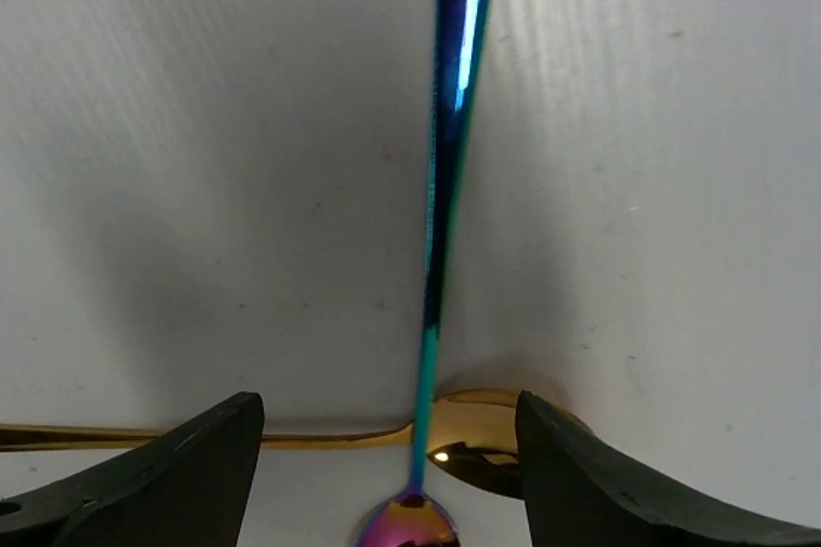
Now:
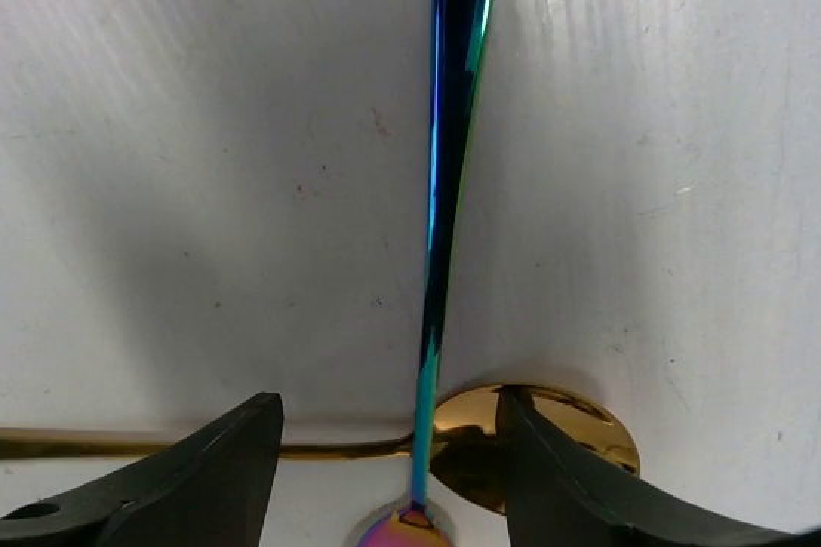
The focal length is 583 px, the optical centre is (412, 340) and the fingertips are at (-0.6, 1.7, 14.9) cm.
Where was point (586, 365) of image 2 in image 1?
[558, 361]
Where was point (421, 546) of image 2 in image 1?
[422, 526]
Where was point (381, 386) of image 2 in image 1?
[381, 381]
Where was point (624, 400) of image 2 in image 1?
[593, 394]
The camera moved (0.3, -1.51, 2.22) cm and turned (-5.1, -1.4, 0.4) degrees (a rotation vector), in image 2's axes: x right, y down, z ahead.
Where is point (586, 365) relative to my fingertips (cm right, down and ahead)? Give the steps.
Same point in image 1: (558, 361)
Lens distortion: small
Without the rotation = (558, 361) rotated by (5.1, 1.4, -0.4) degrees = (573, 308)
Parallax in y = 308 − 365 = -57 px
Pixels from centre = 308 − 340 = -32 px
Depth = (focal length × move down − pixels from centre × move ahead) / parallax = (583 × (-1.51) − (-32) × 2.22) / (-57) = (-880.33 − (-71.04)) / (-57) = -809.29 / (-57) = 14.2 cm
Right of the camera = (x − centre x) × depth / focal length = (586 − 412) × 14.2 / 583 = 4.2 cm
Down from the camera = (y − centre y) × depth / focal length = (365 − 340) × 14.2 / 583 = 0.6 cm
Offset = (right, down, depth) − fingertips = (4.2, 0.6, 14.2) − (-0.6, 1.7, 14.9) = (4.8, -1.1, -0.7) cm
Between the fingers? maybe
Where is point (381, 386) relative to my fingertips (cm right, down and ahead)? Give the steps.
Same point in image 1: (381, 381)
Lens distortion: small
Without the rotation = (381, 381) rotated by (5.1, 1.4, -0.4) degrees = (395, 329)
Parallax in y = 329 − 386 = -57 px
Pixels from centre = 329 − 340 = -11 px
Depth = (focal length × move down − pixels from centre × move ahead) / parallax = (583 × (-1.51) − (-11) × 2.22) / (-57) = (-880.33 − (-24.42)) / (-57) = -855.91 / (-57) = 15.0 cm
Right of the camera = (x − centre x) × depth / focal length = (381 − 412) × 15.0 / 583 = -0.8 cm
Down from the camera = (y − centre y) × depth / focal length = (386 − 340) × 15.0 / 583 = 1.2 cm
Offset = (right, down, depth) − fingertips = (-0.8, 1.2, 15.0) − (-0.6, 1.7, 14.9) = (-0.2, -0.5, 0.1) cm
Between the fingers? yes
